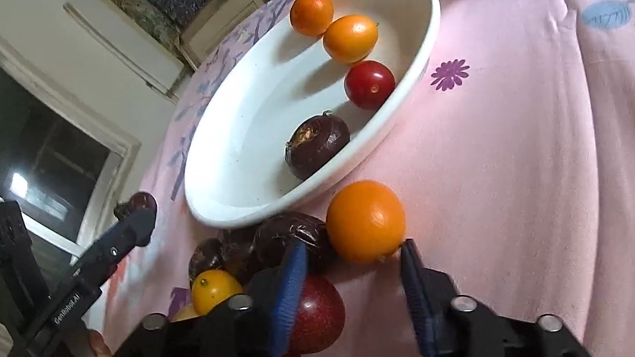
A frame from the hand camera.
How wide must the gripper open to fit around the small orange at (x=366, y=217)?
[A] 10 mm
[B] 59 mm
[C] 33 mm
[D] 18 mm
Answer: [C] 33 mm
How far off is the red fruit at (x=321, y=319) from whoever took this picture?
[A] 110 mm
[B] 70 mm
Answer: [A] 110 mm
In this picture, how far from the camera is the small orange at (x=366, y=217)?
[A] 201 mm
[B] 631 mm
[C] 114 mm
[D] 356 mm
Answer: [C] 114 mm
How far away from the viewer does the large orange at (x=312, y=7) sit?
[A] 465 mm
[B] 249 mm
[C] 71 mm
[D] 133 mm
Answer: [B] 249 mm
